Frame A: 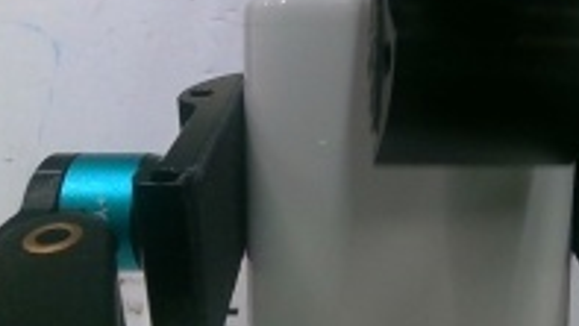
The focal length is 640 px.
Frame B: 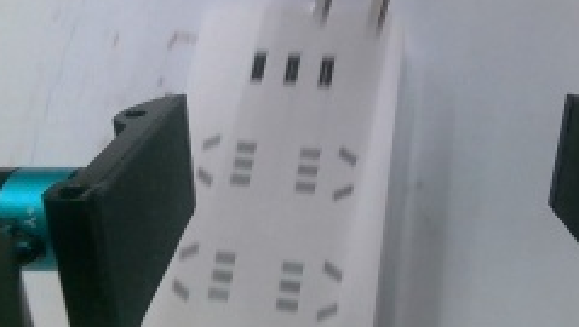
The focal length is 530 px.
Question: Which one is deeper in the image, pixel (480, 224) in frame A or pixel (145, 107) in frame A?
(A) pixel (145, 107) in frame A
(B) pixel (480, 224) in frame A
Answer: (A) pixel (145, 107) in frame A

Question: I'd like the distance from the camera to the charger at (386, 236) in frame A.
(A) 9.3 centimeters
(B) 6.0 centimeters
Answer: (A) 9.3 centimeters

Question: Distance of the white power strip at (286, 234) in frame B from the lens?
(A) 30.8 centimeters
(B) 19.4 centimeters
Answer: (B) 19.4 centimeters

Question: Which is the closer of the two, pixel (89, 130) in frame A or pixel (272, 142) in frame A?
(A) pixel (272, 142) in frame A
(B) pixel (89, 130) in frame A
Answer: (A) pixel (272, 142) in frame A

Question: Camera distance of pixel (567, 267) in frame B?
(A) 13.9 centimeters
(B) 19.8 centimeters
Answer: (B) 19.8 centimeters

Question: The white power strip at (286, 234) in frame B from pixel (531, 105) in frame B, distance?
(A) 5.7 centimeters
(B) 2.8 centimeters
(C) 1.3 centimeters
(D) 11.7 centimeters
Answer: (D) 11.7 centimeters

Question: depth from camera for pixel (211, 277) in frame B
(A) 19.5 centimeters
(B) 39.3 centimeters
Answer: (A) 19.5 centimeters

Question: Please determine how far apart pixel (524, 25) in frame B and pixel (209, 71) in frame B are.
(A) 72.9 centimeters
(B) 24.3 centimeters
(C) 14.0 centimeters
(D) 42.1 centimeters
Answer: (C) 14.0 centimeters

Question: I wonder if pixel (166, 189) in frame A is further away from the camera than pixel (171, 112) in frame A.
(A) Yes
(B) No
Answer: (B) No

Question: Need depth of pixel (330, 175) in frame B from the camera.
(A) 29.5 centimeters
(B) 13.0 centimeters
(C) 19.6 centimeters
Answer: (C) 19.6 centimeters

